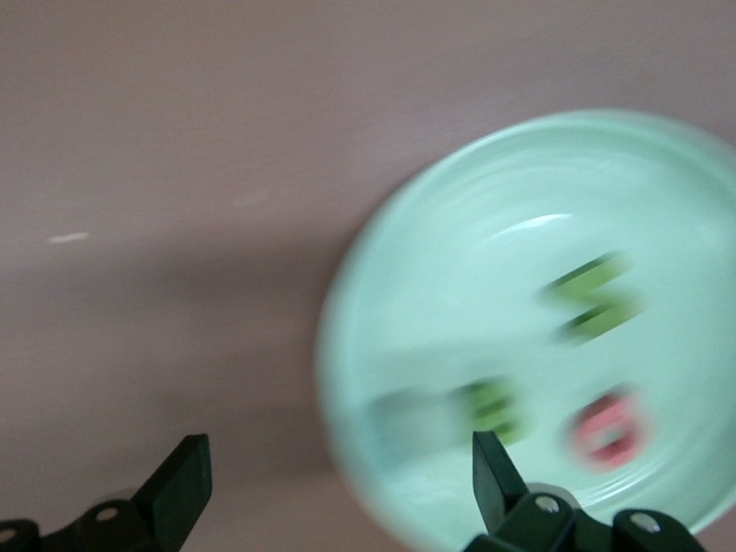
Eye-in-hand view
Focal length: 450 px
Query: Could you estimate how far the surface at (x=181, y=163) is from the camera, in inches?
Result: 7.4 in
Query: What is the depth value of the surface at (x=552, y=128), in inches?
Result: 6.7 in
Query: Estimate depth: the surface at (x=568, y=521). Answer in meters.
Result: 0.097 m
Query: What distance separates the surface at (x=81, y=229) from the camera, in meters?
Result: 0.191 m
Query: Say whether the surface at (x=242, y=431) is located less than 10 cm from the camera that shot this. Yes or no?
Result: No
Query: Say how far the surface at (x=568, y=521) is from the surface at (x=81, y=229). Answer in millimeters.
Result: 208 mm
